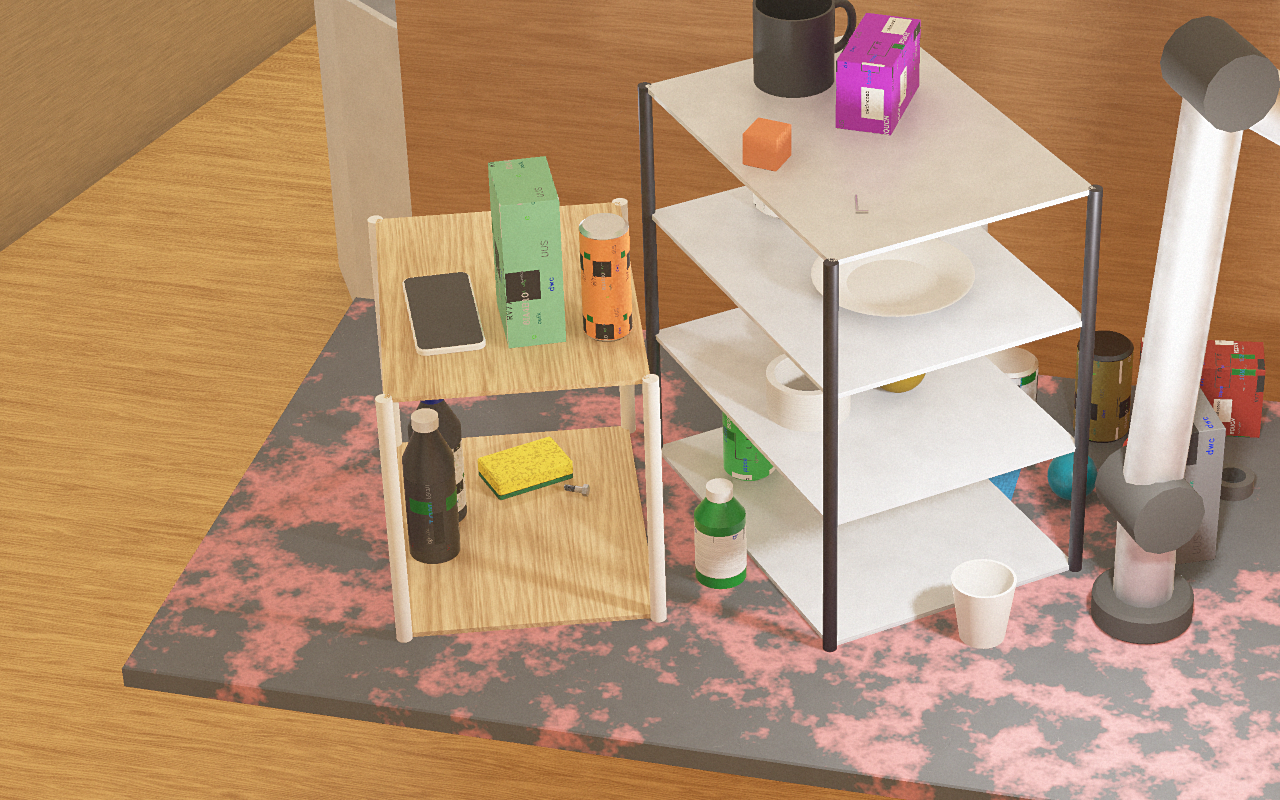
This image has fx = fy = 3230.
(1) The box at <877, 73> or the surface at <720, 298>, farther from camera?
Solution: surface at <720, 298>
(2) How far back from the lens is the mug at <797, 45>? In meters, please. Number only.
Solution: 3.51
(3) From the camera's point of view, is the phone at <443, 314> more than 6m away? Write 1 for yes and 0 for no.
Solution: 0
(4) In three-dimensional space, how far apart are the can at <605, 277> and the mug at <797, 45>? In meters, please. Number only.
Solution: 0.34
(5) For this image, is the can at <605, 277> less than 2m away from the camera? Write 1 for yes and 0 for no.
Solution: 0
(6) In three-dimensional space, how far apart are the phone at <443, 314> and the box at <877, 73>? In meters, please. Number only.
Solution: 0.54
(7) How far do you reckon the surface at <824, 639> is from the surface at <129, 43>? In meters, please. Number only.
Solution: 2.92
